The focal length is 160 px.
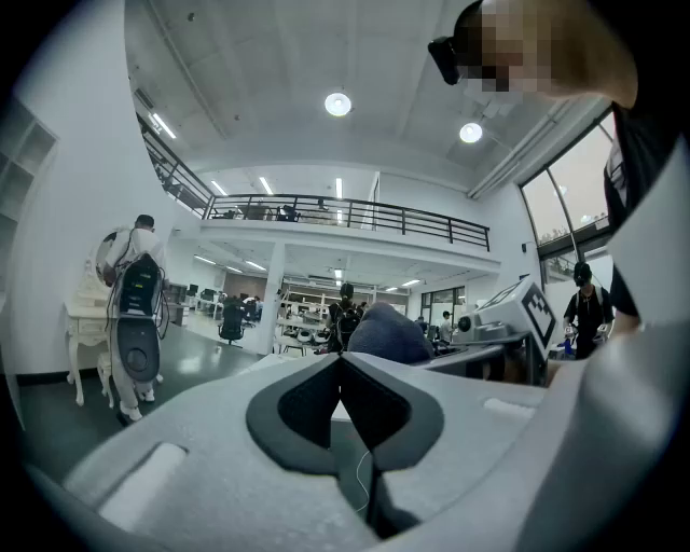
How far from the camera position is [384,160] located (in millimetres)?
3843

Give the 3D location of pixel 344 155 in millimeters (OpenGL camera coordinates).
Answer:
(23, 3147, -3792)

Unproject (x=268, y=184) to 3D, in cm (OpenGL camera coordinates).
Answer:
(-304.1, 362.2, -582.8)

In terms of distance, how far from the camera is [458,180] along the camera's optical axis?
394.0cm

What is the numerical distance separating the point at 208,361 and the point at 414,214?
17.197 ft

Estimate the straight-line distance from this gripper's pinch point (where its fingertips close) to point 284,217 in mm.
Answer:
4054

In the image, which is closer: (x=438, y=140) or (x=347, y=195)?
(x=438, y=140)

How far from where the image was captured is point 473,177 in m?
3.985

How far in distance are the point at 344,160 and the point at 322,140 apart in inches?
33.74

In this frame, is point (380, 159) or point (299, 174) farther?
point (299, 174)

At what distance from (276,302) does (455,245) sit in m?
4.133

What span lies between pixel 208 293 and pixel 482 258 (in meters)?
9.856

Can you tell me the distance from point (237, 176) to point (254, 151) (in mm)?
2505

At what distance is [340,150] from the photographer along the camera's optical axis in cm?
376.2

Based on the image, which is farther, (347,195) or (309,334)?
(347,195)

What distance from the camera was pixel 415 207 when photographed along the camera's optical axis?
3.958 meters

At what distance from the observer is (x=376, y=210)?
364.4 cm

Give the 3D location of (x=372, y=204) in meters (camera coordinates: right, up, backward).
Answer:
(0.682, 1.641, -3.648)

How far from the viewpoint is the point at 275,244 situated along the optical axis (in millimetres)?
3240

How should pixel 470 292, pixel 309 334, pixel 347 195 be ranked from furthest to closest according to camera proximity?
1. pixel 347 195
2. pixel 470 292
3. pixel 309 334

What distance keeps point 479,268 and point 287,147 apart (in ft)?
19.650

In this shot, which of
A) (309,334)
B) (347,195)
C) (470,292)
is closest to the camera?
(309,334)

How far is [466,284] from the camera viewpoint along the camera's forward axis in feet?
15.123

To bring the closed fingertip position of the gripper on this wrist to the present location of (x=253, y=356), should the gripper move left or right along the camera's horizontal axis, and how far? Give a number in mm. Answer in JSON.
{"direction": "left", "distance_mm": 1754}

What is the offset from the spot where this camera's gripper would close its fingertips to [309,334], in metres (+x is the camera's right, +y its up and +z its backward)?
(-0.686, -1.185, -3.021)

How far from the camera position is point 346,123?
356.8 centimetres

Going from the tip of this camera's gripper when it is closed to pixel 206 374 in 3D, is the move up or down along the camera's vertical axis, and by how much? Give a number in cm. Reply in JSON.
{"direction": "down", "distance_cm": 131.4}
